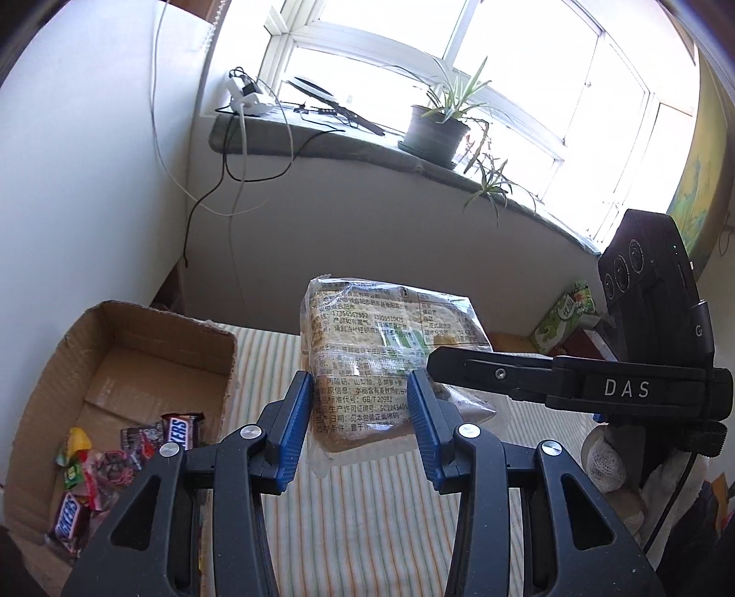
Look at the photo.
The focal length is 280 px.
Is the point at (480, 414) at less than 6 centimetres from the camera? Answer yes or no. no
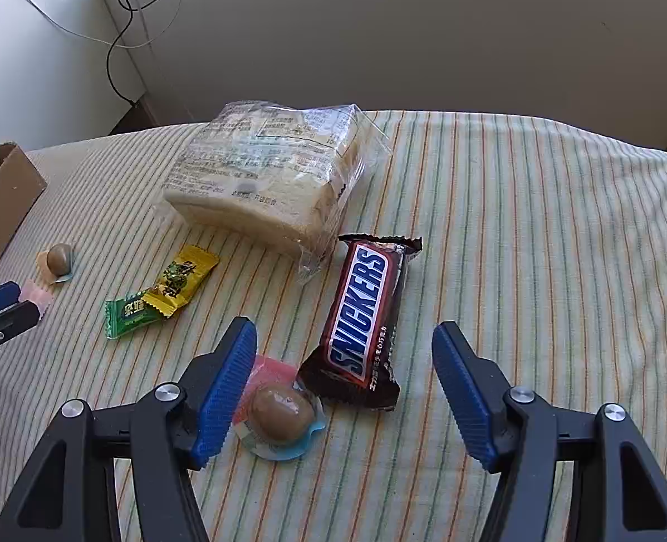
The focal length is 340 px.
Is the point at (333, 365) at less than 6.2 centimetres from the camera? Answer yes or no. no
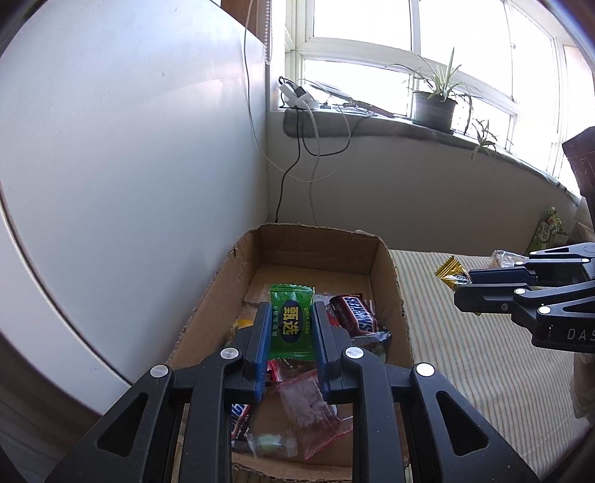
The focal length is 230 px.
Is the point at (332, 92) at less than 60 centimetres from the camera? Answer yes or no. no
